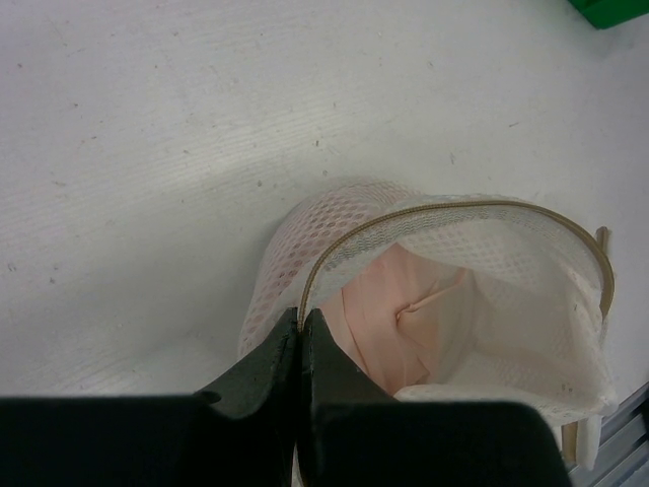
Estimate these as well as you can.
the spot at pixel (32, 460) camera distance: 1.2 in
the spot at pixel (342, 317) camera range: 9.4 in
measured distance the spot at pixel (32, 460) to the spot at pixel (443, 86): 11.5 in
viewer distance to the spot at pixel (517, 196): 11.9 in
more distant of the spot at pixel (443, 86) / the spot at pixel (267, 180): The spot at pixel (443, 86)
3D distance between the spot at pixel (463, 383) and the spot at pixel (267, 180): 6.4 in
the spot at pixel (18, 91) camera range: 7.5 in
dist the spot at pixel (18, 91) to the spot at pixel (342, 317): 8.0 in
